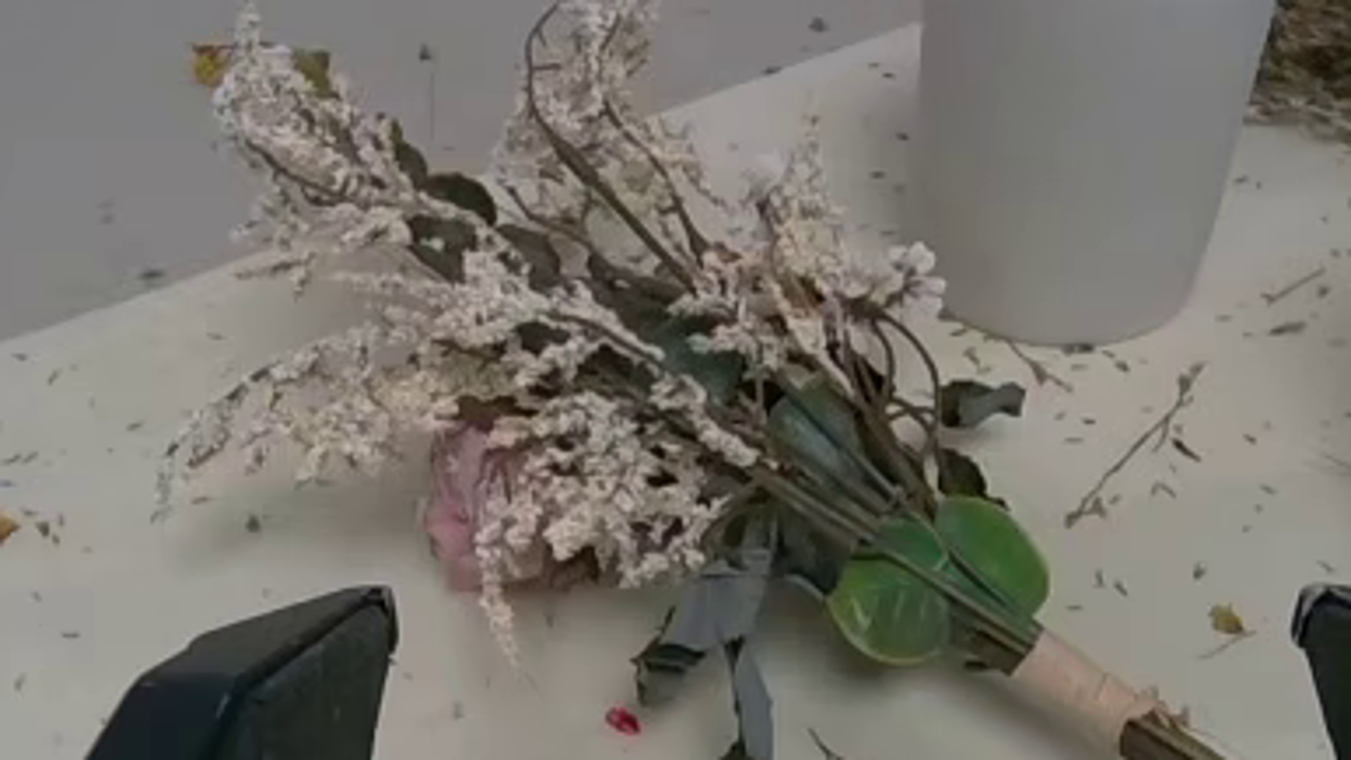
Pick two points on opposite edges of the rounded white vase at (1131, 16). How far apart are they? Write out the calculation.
Physical size ≈ 7.0 cm
Opposite edges: (925, 1), (1263, 26)
Size in the image = sqrt((1263 - 925)^2 + (26 - 1)^2) = 339 px
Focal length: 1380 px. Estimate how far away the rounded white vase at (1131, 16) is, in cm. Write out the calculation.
Depth = focal length * physical size / size in the image = 1380 * 7.0 / 339 = 28.5 cm
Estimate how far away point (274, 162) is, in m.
0.250
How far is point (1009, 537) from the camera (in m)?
0.251
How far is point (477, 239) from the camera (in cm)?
24.3
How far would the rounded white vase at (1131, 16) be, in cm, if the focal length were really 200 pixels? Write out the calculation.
Depth = focal length * physical size / size in the image = 200 * 7.0 / 339 = 4.1 cm
